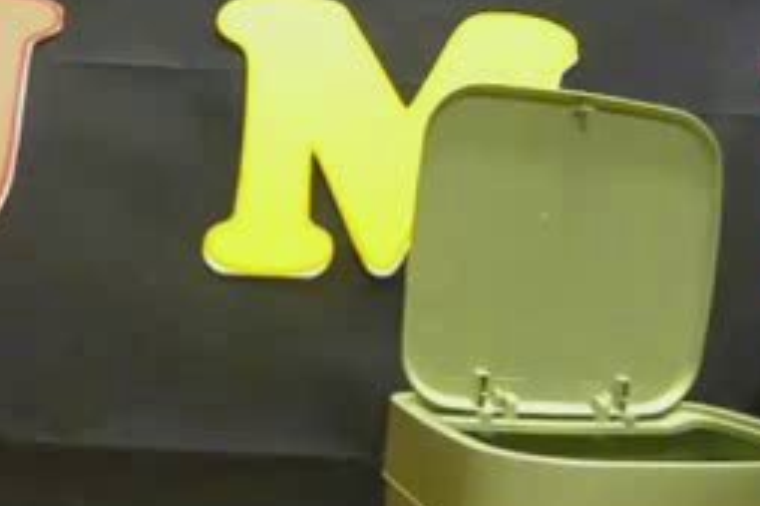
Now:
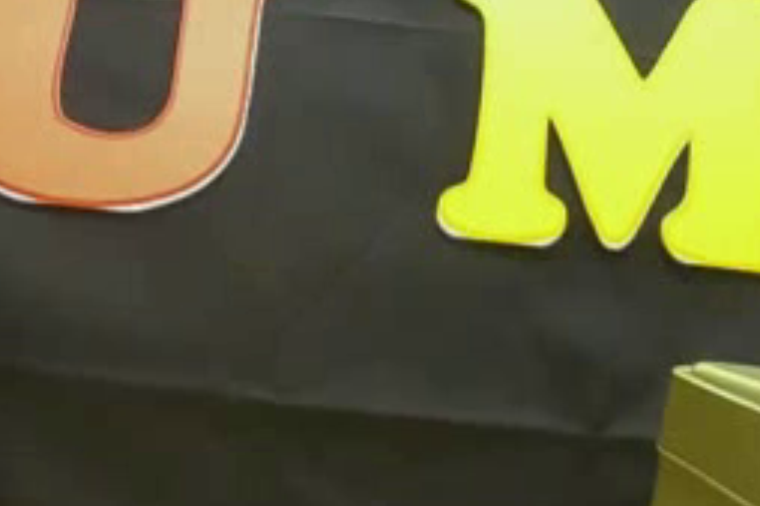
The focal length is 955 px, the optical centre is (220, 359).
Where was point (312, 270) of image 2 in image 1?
[83, 313]
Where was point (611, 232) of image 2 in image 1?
[377, 260]
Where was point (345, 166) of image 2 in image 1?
[112, 209]
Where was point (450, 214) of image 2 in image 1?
[216, 251]
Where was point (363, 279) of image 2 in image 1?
[134, 320]
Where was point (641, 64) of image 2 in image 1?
[404, 92]
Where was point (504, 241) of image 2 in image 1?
[271, 274]
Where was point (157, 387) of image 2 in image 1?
out of view
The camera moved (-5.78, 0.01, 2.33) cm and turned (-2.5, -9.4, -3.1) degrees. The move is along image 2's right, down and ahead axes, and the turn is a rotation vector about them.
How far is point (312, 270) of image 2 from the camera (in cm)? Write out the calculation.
In image 1: (83, 313)
Lens distortion: too large to triangulate
Estimated depth ~ 77.3 cm
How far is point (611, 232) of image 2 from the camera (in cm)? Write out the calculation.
In image 1: (377, 260)
Lens distortion: too large to triangulate
Estimated depth ~ 77.0 cm
